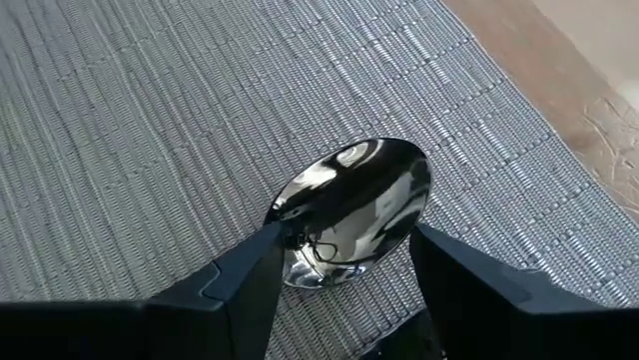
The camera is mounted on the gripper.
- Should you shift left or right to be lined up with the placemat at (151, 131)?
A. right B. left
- B
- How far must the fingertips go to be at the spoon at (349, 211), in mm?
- 9 mm.
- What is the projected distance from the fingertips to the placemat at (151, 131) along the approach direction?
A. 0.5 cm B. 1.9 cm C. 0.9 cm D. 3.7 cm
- D
